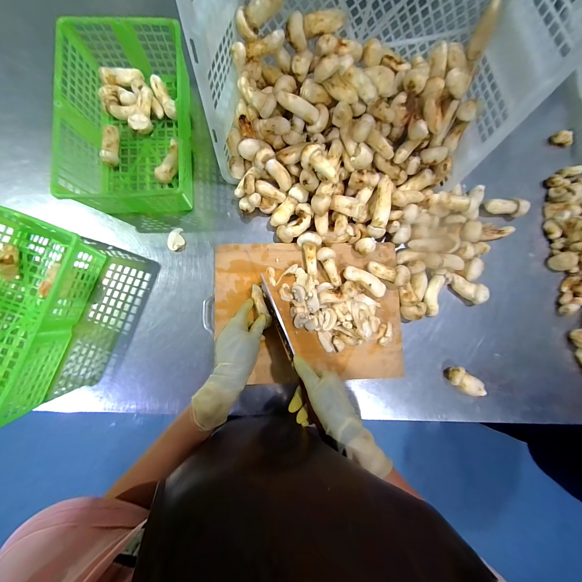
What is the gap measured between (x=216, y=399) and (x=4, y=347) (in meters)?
0.45

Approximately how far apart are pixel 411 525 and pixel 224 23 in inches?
25.69

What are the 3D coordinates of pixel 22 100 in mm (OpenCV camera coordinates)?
(-573, -405, 527)

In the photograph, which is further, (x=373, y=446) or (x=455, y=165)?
(x=455, y=165)

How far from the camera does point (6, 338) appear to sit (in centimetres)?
46.7

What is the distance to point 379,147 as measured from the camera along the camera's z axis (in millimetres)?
443

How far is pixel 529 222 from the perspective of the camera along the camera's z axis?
0.59m

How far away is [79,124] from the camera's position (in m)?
0.47

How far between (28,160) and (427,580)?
913 mm

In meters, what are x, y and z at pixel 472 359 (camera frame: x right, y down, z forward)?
(0.396, 0.148, 0.539)

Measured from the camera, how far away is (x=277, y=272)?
0.51 meters

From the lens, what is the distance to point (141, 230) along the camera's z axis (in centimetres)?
51.4

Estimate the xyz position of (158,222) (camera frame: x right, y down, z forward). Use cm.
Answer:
(-27.7, -14.5, 52.0)

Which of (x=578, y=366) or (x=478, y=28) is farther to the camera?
(x=578, y=366)

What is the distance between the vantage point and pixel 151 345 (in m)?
0.49

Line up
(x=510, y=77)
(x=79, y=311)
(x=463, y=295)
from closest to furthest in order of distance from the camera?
(x=510, y=77) → (x=79, y=311) → (x=463, y=295)

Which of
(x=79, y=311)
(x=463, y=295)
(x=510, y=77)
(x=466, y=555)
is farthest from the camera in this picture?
(x=463, y=295)

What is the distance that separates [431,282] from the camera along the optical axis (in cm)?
52.2

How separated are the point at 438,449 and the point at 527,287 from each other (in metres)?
1.06

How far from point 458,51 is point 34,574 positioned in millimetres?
792

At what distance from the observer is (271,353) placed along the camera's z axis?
48.3 cm

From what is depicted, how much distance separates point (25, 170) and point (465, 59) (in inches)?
34.69

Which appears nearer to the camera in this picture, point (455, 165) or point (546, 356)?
point (455, 165)
